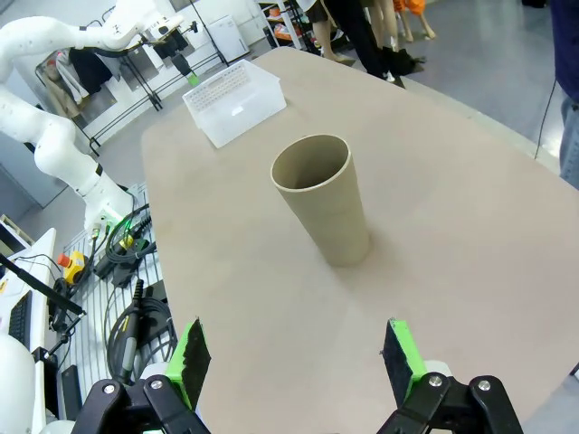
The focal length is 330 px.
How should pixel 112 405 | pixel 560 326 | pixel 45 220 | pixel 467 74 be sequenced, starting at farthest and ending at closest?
pixel 45 220 → pixel 467 74 → pixel 560 326 → pixel 112 405

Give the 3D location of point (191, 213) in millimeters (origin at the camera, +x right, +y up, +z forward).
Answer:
(-194, 25, 606)

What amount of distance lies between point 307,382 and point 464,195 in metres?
0.321

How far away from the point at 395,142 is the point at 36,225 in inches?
165.40

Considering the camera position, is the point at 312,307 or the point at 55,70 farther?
the point at 55,70

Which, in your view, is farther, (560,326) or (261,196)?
(261,196)

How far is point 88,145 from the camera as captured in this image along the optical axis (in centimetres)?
345.4

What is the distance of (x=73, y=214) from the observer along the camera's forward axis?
9.233 feet

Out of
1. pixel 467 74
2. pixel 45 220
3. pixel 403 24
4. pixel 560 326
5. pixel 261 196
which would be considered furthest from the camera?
pixel 45 220

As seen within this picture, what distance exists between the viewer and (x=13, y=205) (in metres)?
3.295

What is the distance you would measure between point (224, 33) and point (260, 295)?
12.883 feet

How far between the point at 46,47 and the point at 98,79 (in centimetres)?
309.7

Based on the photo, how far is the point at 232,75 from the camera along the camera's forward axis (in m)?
0.861

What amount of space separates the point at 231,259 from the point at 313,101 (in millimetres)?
406

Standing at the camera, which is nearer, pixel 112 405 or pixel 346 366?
pixel 112 405

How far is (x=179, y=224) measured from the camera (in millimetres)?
599

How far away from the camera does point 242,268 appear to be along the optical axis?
482mm

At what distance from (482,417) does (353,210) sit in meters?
0.283

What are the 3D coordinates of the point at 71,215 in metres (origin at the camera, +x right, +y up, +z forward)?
(-2.249, 0.117, 2.816)

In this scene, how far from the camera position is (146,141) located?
0.924m

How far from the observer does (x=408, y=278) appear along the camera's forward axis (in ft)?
1.242

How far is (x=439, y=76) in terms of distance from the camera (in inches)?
79.43

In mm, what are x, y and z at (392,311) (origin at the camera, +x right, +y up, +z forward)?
(116, -98, 363)
